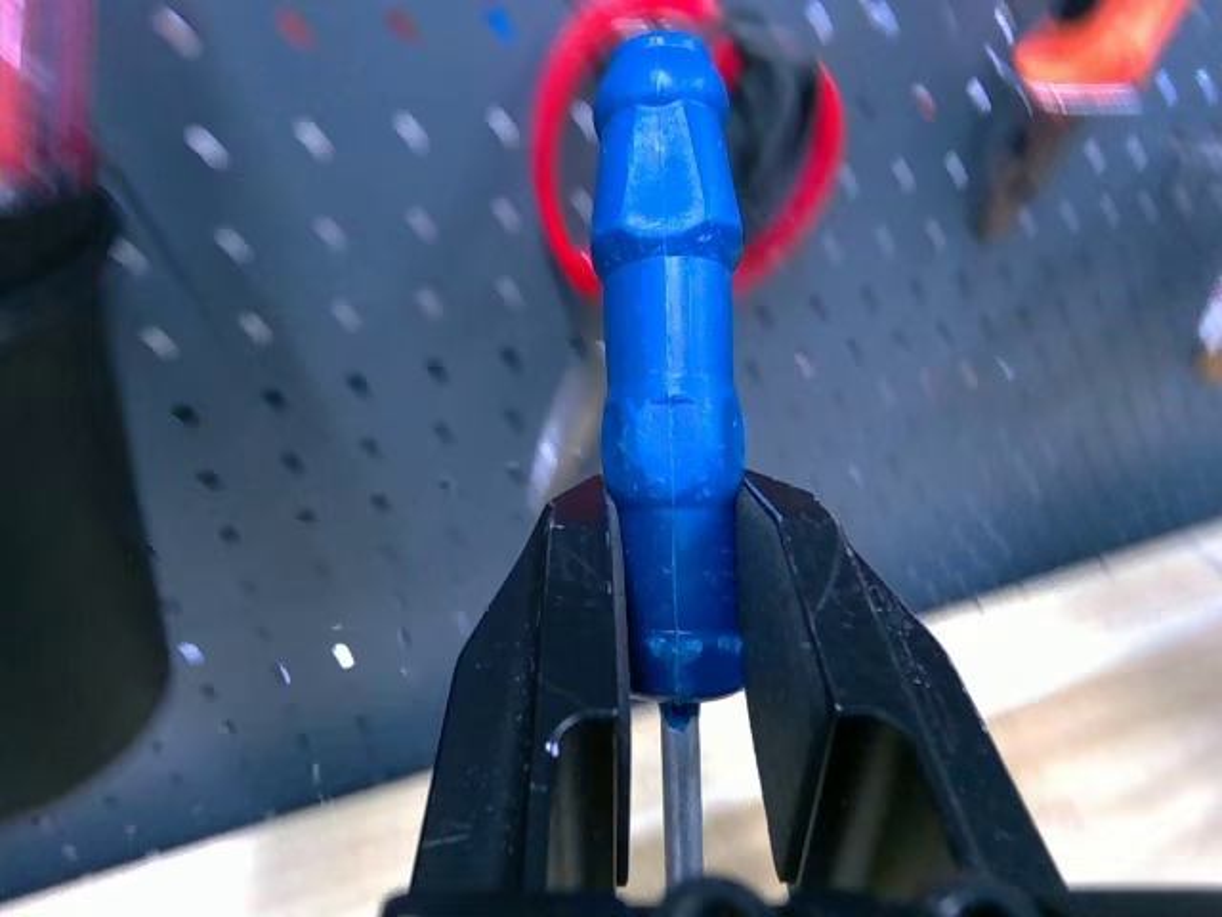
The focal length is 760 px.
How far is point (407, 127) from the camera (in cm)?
19.9
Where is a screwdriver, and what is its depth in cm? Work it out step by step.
Location: (669, 228)
Edges: (602, 458), (743, 456)
Apparent span = √((743 − 602)² + (458 − 456)²) = 141 px
True span ≈ 1.9 cm
Distance = focal length × true span ÷ apparent span = 760 × 1.9 ÷ 141 = 10.2 cm
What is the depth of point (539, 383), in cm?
25.9
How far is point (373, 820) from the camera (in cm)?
32.0
